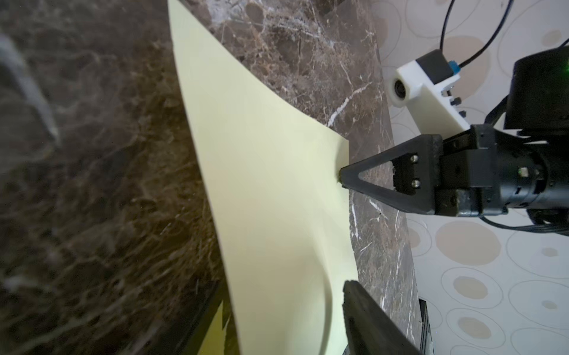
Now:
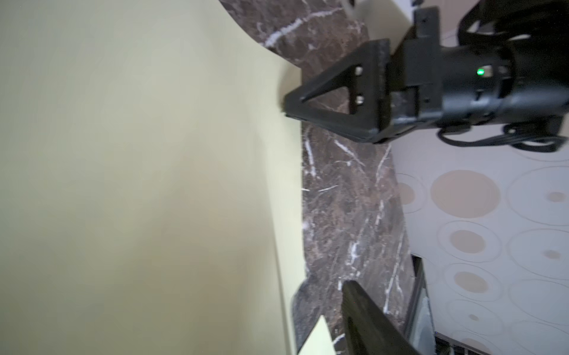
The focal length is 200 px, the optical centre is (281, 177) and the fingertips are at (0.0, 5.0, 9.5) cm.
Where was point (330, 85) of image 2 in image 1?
[385, 163]
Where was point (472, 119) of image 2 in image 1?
[510, 205]
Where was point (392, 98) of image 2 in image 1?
[458, 195]
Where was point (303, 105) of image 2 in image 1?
[362, 180]
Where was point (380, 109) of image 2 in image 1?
[437, 195]
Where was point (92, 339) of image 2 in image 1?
out of view
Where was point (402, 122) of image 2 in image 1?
[465, 215]
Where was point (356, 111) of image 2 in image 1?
[414, 193]
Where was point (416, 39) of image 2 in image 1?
[476, 149]
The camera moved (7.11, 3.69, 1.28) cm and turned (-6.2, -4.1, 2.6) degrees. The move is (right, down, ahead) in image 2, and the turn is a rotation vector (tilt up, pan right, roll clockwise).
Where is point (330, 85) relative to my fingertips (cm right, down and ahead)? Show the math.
In image 1: (385, 163)
Lens distortion: small
Without the rotation = (385, 163) rotated by (6.2, 4.1, -2.6) degrees = (404, 135)
Shift in x = 404 − 330 = 74 px
Pixels from centre = 404 − 281 = 123 px
Depth = (focal length × move right − pixels from centre × move ahead) / shift = (200 × 7.11 − 123 × 1.28) / 74 = (1422 − 157.44) / 74 = 1264.56 / 74 = 17.1 cm
Right of the camera ≈ 4.2 cm
Down from the camera ≈ -7.4 cm
Offset = (right, down, depth) − fingertips = (4.2, -7.4, 17.1) − (0.0, 5.0, 9.5) = (4.2, -12.4, 7.6) cm
Is that point where the fingertips would close? no
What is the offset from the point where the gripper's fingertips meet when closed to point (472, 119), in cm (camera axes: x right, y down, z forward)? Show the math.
In image 1: (510, 205)
Lens distortion: small
Without the rotation = (510, 205) rotated by (6.2, 4.1, -2.6) degrees = (545, 173)
Shift in x = 545 − 472 = 73 px
Pixels from centre = 545 − 281 = 264 px
Depth = (focal length × move right − pixels from centre × move ahead) / shift = (200 × 7.11 − 264 × 1.28) / 73 = (1422 − 337.92) / 73 = 1084.08 / 73 = 14.9 cm
Right of the camera ≈ 14.3 cm
Down from the camera ≈ -4.0 cm
Offset = (right, down, depth) − fingertips = (14.3, -4.0, 14.9) − (0.0, 5.0, 9.5) = (14.3, -9.0, 5.4) cm
Is that point where the fingertips would close? no
